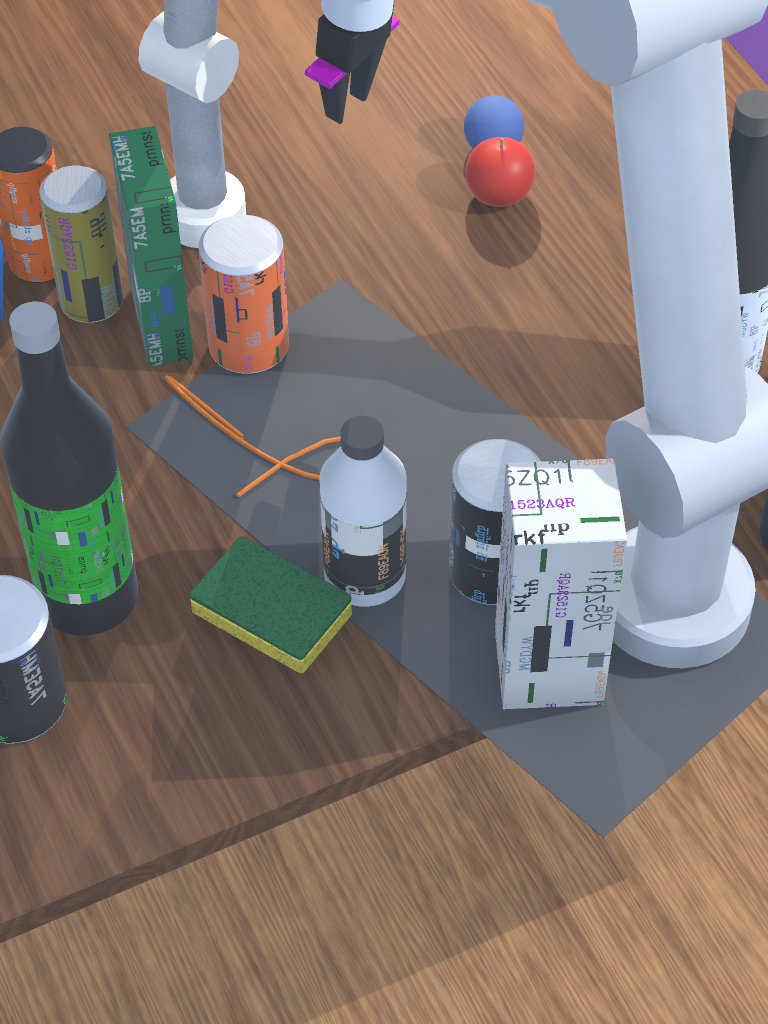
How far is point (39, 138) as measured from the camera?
1689mm

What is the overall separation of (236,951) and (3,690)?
2.670 feet

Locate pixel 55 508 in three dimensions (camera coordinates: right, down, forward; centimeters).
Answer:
(-22.4, -0.2, 143.3)

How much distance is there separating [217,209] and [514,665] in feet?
1.750

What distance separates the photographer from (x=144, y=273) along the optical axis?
1633 millimetres

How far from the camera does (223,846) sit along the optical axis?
1.472m

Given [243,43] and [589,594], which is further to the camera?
[243,43]

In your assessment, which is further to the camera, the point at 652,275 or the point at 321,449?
the point at 321,449

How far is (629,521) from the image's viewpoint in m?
1.616

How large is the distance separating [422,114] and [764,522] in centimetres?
54.6

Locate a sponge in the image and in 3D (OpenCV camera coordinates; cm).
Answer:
(271,604), at (-8.2, 6.8, 153.9)

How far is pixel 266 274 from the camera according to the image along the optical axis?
1625 mm

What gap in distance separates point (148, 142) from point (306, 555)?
343 millimetres

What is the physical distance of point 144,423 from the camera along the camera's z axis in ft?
5.507

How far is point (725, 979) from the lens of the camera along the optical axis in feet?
7.058

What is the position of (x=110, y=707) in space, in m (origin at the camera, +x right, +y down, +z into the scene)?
(-0.197, 0.141, 1.515)

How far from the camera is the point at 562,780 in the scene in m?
1.475
